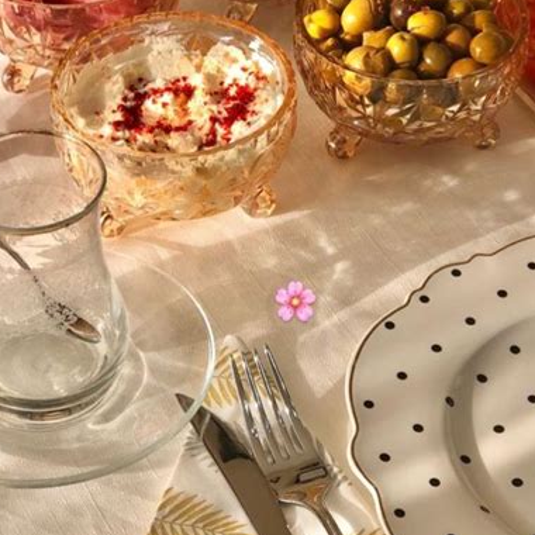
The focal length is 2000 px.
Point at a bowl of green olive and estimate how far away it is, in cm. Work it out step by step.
Pixel: (410, 49)
Endpoints: (294, 47), (525, 49)
Size in pixels = √((525 − 294)² + (49 − 47)²) = 231 px
True size ≈ 11.1 cm
Distance = focal length × true size / size in pixels = 2000 × 11.1 / 231 = 96.1 cm
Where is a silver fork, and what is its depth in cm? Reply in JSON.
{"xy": [313, 494], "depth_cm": 82.1}
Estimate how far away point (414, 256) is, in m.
0.939
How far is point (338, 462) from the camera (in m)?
0.850
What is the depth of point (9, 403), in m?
0.817
